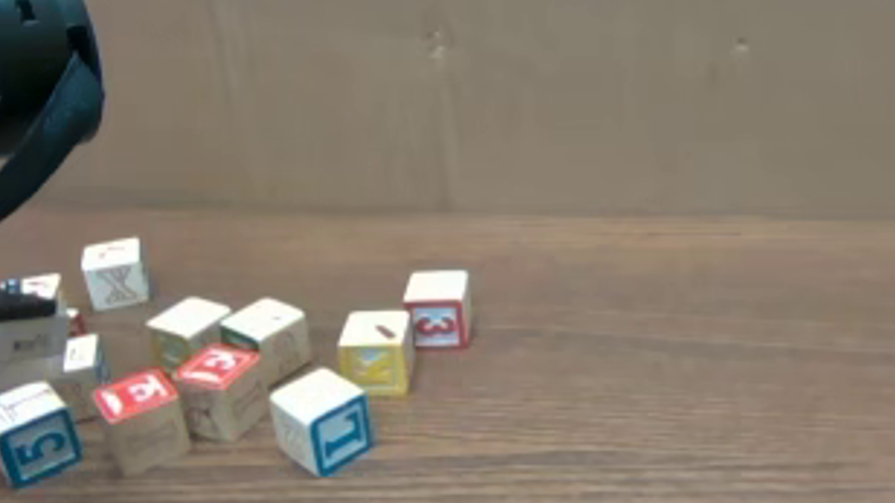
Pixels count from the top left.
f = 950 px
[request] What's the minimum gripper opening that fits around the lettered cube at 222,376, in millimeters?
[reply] 36 millimeters
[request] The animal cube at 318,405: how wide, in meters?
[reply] 0.041 meters
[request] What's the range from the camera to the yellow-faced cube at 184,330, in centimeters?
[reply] 45.9 centimeters
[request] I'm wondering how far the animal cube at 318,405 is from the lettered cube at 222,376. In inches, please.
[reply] 2.2 inches
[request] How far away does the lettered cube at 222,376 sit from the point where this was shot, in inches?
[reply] 16.6 inches
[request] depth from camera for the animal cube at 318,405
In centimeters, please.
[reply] 39.6 centimeters
